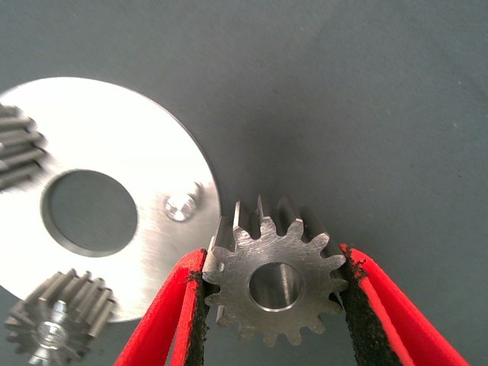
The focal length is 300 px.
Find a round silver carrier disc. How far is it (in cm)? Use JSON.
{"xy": [101, 127], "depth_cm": 13.9}
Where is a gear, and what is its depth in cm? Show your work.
Location: (277, 271)
Endpoints: (208, 255), (344, 289)
Size in the image = sqrt((344 - 208)^2 + (289 - 255)^2) = 140 px
Real size ≈ 4.0 cm
Distance from the camera = focal length * real size / size in the image = 300 * 4.0 / 140 = 8.6 cm
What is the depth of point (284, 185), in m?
0.16
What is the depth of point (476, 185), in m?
0.17
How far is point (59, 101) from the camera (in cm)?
13.5
